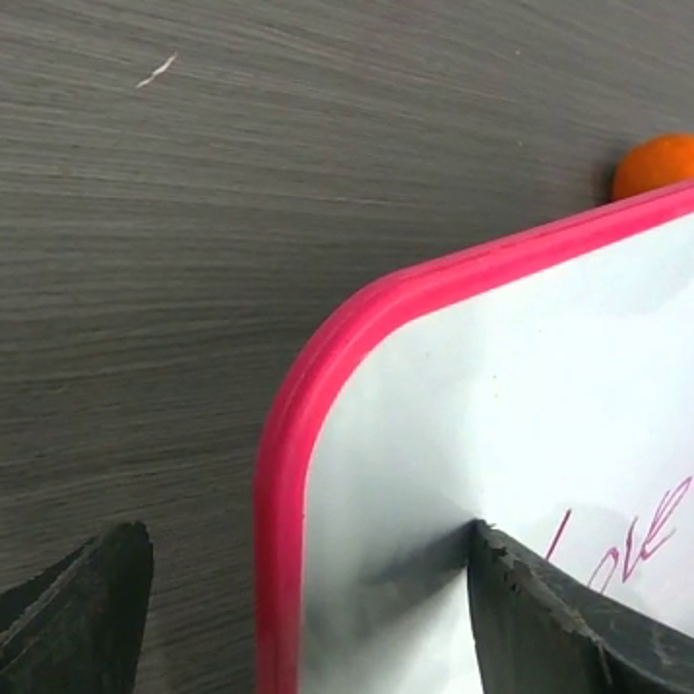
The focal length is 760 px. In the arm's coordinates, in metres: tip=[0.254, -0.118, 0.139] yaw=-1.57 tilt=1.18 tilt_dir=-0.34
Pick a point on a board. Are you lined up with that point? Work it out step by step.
Board: pixel (617, 384)
Going straight down, the gripper lands at: (306, 541)
Error right in the image: about 0.061 m
Error up in the image: about 0.035 m
Image right, in the arm's axes = (cos(yaw), sin(yaw)) = (cos(-1.57), sin(-1.57)) = (0.001, -1.000)
Image up, in the arm's axes = (-sin(yaw), cos(yaw)) = (1.000, 0.001)
Move = error right * image right + error up * image up = 0.061 * (0.001, -1.000) + 0.035 * (1.000, 0.001) = (0.035, -0.061) m
Target = tip + move = (0.254, -0.118) + (0.035, -0.061) = (0.289, -0.179) m
Length of the move = sqrt(0.035^2 + (-0.061)^2) = 0.070 m
Lined up (within 0.02 m)? 0.070 >= 0.02, so no
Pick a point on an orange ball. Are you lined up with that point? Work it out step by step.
Orange ball: pixel (673, 157)
Going straight down, the gripper lands at: (306, 541)
Error right in the image: about 0.350 m
Error up in the image: about 0.254 m
Image right, in the arm's axes = (cos(yaw), sin(yaw)) = (cos(-1.57), sin(-1.57)) = (0.001, -1.000)
Image up, in the arm's axes = (-sin(yaw), cos(yaw)) = (1.000, 0.001)
Move = error right * image right + error up * image up = 0.350 * (0.001, -1.000) + 0.254 * (1.000, 0.001) = (0.254, -0.350) m
Target = tip + move = (0.254, -0.118) + (0.254, -0.350) = (0.508, -0.468) m
Length of the move = sqrt(0.254^2 + (-0.350)^2) = 0.432 m
Lined up (within 0.02 m)? 0.432 >= 0.02, so no
